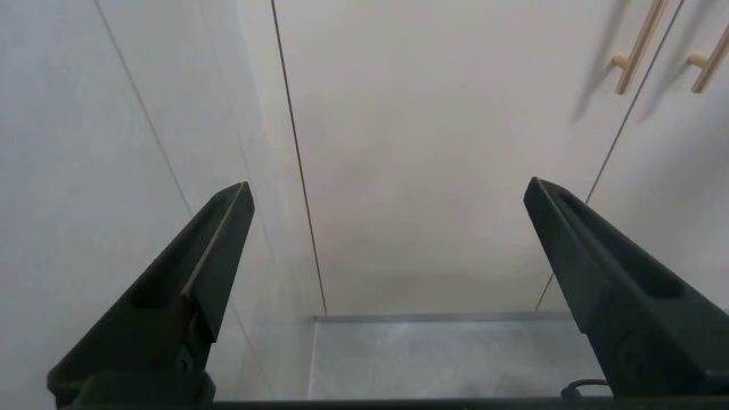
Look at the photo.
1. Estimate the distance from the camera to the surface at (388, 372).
It's roughly 76.1 cm from the lens.
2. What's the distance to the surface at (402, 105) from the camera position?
The camera is 45.6 cm from the surface at (402, 105).
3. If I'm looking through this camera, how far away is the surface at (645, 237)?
That's 61.4 cm.
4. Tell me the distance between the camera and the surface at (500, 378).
It's roughly 74.6 cm from the lens.
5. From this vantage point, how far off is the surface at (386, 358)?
Estimated at 78.2 cm.
